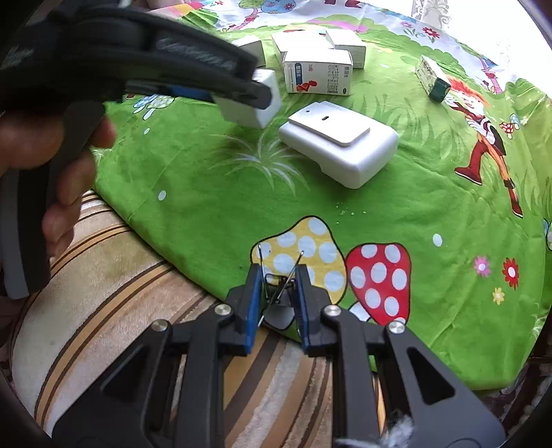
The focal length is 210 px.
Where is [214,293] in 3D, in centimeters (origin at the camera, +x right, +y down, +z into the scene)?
(-4.3, 5.2, 12.9)

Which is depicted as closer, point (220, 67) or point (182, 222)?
point (220, 67)

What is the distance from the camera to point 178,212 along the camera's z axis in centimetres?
15.9

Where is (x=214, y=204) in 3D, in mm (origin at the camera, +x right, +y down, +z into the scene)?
(-50, -8, 158)

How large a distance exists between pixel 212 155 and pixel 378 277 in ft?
0.545

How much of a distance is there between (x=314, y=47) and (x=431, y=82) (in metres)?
0.154

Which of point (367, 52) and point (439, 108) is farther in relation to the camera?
point (367, 52)

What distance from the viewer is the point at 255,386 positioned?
3.25 inches

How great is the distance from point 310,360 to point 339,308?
55 mm

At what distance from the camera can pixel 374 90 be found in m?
0.197

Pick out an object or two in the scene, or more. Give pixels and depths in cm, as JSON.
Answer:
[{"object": "binder clip", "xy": [278, 293], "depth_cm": 11.9}]

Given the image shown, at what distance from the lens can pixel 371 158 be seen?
0.420 ft

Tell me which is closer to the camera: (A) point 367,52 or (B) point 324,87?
(B) point 324,87

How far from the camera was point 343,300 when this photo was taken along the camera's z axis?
12.1cm

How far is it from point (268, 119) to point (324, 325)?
15.3cm

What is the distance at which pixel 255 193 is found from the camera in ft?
0.518

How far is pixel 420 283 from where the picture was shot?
0.116 m

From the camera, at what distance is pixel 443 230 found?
127mm
